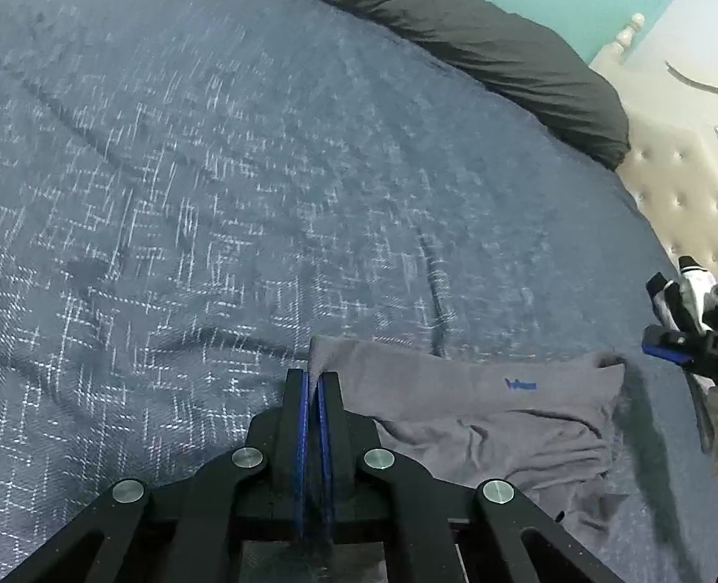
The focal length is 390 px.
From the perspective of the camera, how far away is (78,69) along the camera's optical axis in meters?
0.183

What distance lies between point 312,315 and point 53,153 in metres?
0.162

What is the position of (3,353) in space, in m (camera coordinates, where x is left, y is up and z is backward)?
(0.128, -0.025, -0.096)

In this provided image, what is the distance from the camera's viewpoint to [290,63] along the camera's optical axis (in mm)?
339

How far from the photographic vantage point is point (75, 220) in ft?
0.449

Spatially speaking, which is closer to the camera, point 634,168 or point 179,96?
point 179,96

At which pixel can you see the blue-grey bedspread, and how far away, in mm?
[120, 163], 166 mm

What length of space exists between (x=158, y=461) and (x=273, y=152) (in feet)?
0.646

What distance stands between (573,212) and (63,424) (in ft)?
2.242

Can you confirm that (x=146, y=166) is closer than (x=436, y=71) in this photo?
Yes

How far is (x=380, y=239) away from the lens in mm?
250

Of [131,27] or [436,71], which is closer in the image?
[131,27]

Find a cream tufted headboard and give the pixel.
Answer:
(703, 176)

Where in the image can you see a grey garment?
[484, 415]

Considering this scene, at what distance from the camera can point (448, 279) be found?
0.266m

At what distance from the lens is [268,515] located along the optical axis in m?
0.063

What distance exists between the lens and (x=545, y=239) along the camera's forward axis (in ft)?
1.382

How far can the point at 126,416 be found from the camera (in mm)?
118

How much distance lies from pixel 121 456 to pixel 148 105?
0.207 metres

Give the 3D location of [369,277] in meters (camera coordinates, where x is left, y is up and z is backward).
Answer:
(-0.006, 0.008, -0.225)
